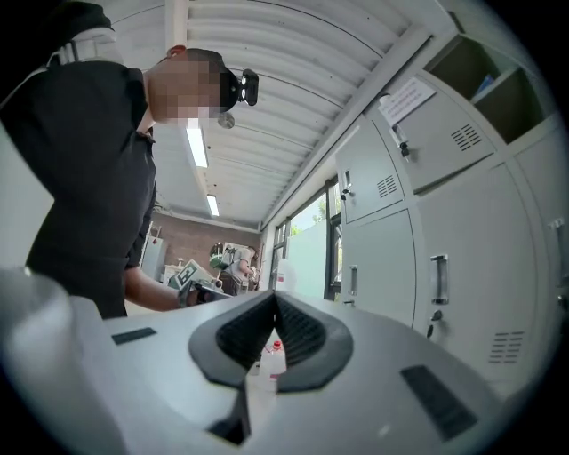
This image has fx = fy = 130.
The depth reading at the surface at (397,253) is 1 ft.
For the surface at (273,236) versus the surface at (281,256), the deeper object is the surface at (273,236).
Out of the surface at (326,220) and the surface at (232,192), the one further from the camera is the surface at (232,192).
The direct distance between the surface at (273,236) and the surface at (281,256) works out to 3 ft.
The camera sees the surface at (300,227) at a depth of 10 ft.
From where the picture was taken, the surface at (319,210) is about 8 ft away.
